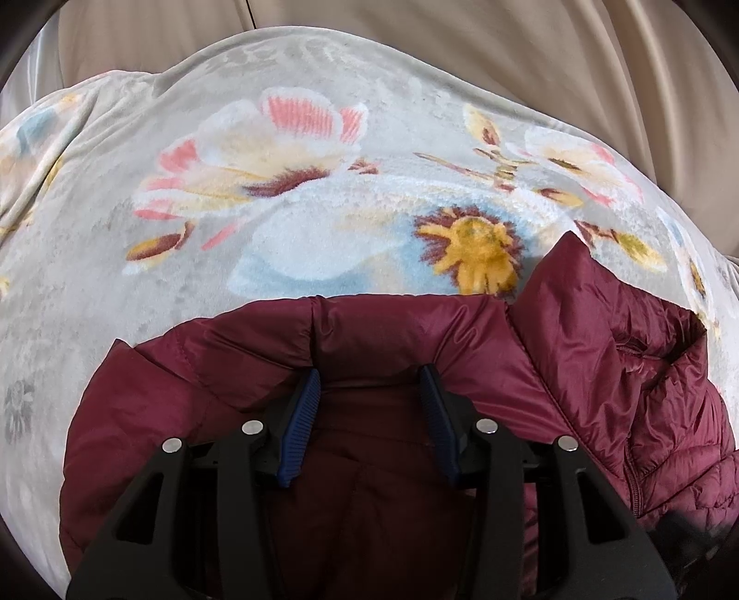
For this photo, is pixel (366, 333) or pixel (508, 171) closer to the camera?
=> pixel (366, 333)
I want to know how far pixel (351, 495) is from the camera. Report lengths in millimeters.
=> 95
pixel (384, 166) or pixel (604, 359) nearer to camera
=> pixel (604, 359)
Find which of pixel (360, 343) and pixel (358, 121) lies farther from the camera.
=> pixel (358, 121)
